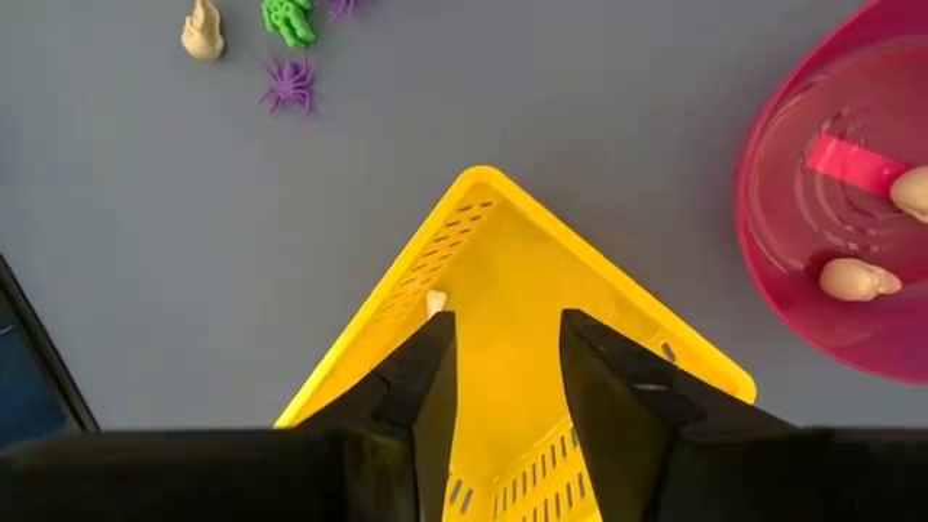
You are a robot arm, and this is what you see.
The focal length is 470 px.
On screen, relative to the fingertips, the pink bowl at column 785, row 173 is higher.
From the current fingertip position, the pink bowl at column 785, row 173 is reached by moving 107 mm right, 25 mm up and 75 mm forward.
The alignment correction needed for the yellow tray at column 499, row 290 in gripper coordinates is 6 mm right and 31 mm down.
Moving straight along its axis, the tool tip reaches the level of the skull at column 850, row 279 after 54 mm.
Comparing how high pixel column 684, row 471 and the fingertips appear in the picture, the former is lower.
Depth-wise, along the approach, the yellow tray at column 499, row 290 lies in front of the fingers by 95 mm.
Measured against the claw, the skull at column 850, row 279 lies right.
